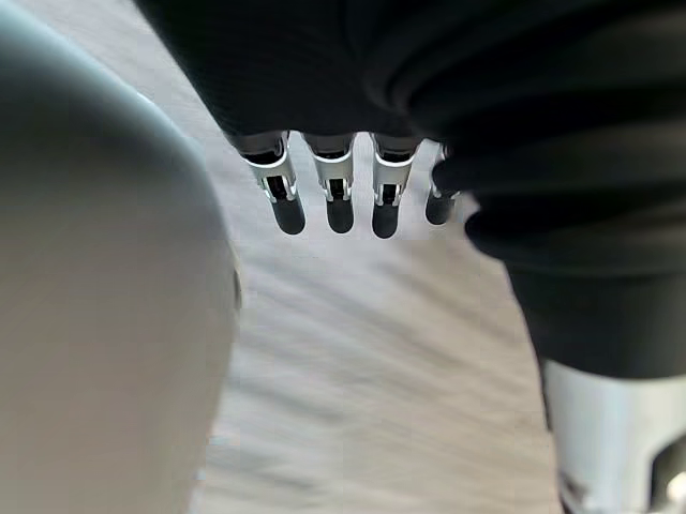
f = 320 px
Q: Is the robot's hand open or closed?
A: The hand looks open, with its fingers extended and nothing visible in its grip.
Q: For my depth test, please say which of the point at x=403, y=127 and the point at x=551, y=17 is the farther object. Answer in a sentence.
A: Between the point at x=403, y=127 and the point at x=551, y=17, the greater distance from the camera belongs to the point at x=403, y=127.
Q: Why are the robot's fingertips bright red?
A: They aren't red; they're black.
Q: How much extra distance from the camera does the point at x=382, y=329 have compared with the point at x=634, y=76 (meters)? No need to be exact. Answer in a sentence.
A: From the camera, the point at x=382, y=329 is more distant than the point at x=634, y=76 by 0.57 m.
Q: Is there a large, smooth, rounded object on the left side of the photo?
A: Yes, a large, smooth, rounded object takes up much of the left side.
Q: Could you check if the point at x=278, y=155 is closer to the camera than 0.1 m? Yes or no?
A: no
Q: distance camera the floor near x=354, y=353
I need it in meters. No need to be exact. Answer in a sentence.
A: Judging by eye, the floor near x=354, y=353 is 0.59 m from the camera.
